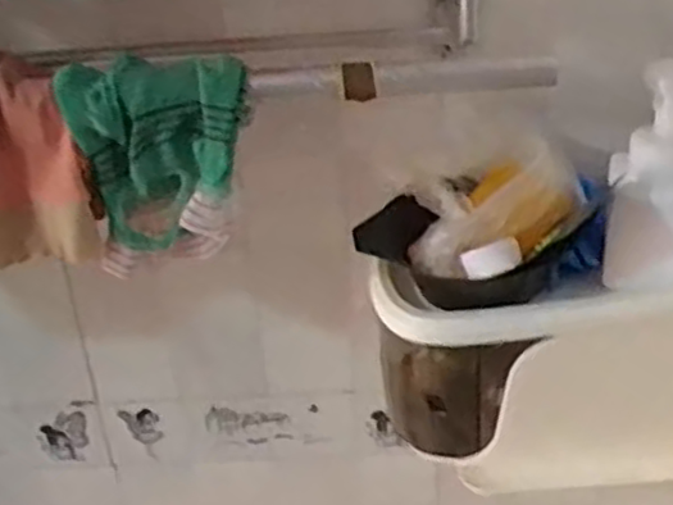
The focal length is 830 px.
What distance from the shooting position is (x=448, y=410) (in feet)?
1.806

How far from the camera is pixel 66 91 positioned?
420mm

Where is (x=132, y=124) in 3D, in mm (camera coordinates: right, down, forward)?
(-107, -67, 435)

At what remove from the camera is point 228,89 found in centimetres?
42.9

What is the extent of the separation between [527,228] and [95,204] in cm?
25.5

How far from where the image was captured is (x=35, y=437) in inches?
28.22

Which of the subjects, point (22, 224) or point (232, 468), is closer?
point (22, 224)

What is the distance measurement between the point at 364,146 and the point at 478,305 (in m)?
0.140

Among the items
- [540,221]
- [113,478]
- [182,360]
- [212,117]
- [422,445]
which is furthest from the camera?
[113,478]

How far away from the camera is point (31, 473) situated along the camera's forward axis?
2.424 ft

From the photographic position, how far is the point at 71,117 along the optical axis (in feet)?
1.388

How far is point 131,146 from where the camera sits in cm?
44.0

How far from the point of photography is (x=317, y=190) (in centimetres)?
58.9

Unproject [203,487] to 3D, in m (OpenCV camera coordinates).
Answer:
(-0.123, 0.216, 0.761)

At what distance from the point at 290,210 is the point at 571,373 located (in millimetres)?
220

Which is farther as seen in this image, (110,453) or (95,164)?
(110,453)

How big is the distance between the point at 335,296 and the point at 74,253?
254mm

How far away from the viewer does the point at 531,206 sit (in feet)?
1.682

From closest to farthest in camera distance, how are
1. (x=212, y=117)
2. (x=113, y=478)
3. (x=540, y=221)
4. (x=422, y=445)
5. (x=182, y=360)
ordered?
(x=212, y=117) → (x=540, y=221) → (x=422, y=445) → (x=182, y=360) → (x=113, y=478)

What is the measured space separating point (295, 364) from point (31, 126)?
332mm

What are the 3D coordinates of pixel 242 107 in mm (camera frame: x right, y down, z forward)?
(-49, -76, 431)

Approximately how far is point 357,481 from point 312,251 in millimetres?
247

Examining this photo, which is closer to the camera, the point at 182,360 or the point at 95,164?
the point at 95,164
